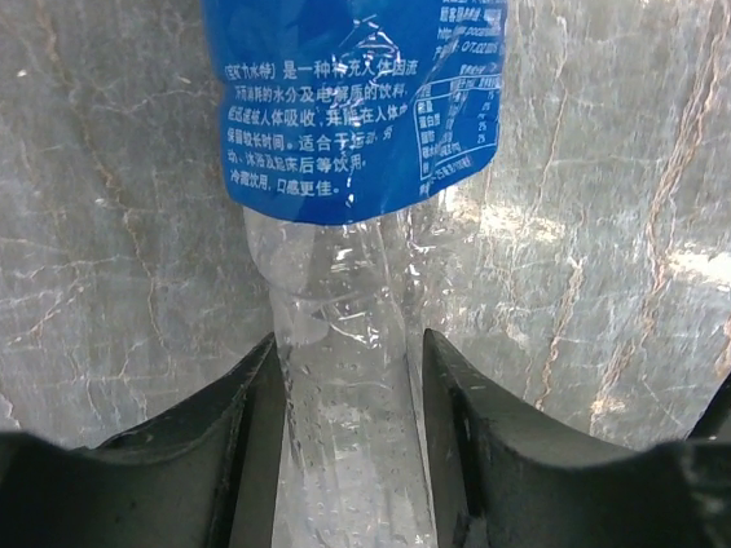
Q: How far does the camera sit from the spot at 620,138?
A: The spot at 620,138 sits 151 mm from the camera.
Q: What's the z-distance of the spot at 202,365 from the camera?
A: The z-distance from the camera to the spot at 202,365 is 181 mm.
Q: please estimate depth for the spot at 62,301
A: The spot at 62,301 sits 170 mm from the camera.
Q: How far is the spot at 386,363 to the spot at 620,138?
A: The spot at 386,363 and the spot at 620,138 are 101 mm apart.
